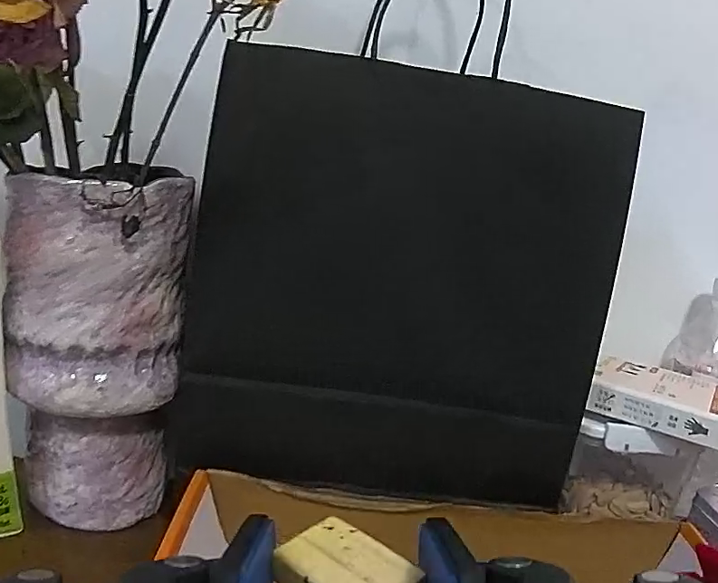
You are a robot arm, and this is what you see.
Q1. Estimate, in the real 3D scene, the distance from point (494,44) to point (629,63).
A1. 110 millimeters.

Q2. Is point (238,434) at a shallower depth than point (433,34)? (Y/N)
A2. Y.

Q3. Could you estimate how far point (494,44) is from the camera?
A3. 480 millimeters.

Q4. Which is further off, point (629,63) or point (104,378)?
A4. Point (629,63).

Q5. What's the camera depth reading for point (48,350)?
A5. 379 millimeters.

